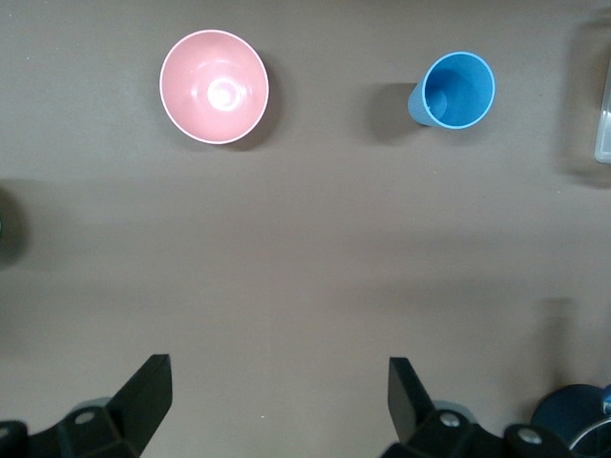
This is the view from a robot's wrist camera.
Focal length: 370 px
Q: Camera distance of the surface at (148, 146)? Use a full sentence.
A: The camera sees the surface at (148, 146) at a depth of 20.5 inches.
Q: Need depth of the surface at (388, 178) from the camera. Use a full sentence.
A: In camera coordinates, the surface at (388, 178) has a depth of 21.0 inches.
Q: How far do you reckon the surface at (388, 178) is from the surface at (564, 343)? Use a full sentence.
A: The actual distance between the surface at (388, 178) and the surface at (564, 343) is close to 15.5 inches.
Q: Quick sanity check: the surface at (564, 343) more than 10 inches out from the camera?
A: Yes.
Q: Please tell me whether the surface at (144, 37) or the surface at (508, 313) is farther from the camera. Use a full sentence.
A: Between the surface at (144, 37) and the surface at (508, 313), the greater distance from the camera belongs to the surface at (508, 313).
